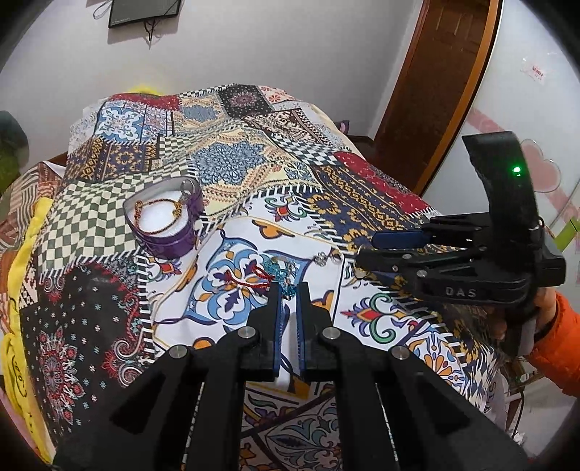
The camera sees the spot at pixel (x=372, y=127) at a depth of 203.1 centimetres.
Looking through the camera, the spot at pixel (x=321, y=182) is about 32.3 centimetres away.
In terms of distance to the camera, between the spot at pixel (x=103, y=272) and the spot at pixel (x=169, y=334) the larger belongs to the spot at pixel (x=103, y=272).
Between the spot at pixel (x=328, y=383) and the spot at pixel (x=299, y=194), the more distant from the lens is the spot at pixel (x=299, y=194).
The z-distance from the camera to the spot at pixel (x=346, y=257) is 19.9 centimetres.
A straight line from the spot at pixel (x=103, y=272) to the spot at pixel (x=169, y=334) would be 11.9 centimetres long.
